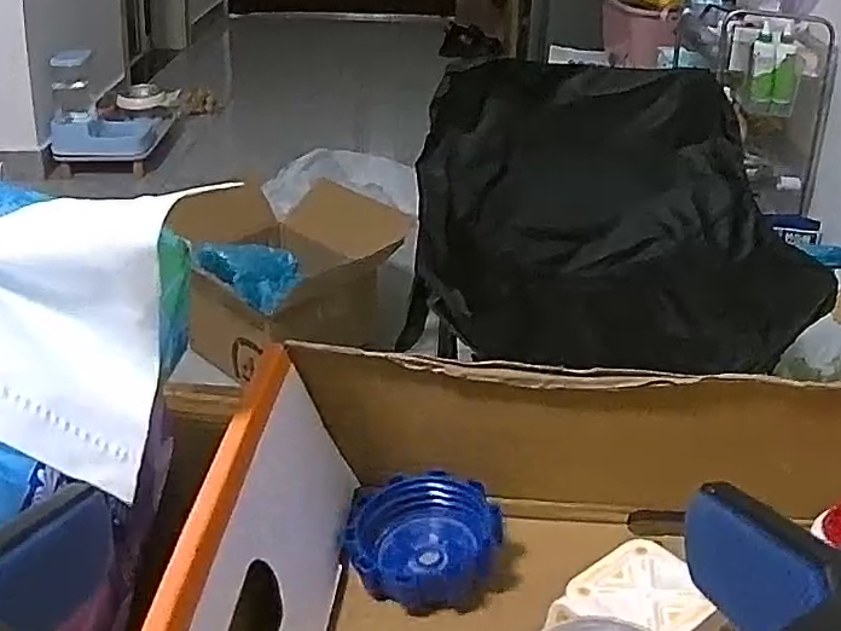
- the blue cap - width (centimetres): 5.3
